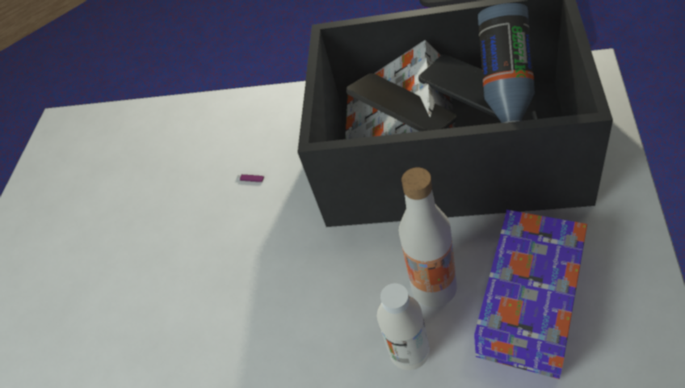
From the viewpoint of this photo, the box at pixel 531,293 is 0.714 m away.
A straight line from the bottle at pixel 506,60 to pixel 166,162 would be 0.603 m long.
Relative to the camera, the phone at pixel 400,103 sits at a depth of 0.833 m.
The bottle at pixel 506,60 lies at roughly 0.761 m from the camera.
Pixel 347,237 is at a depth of 0.894 m.
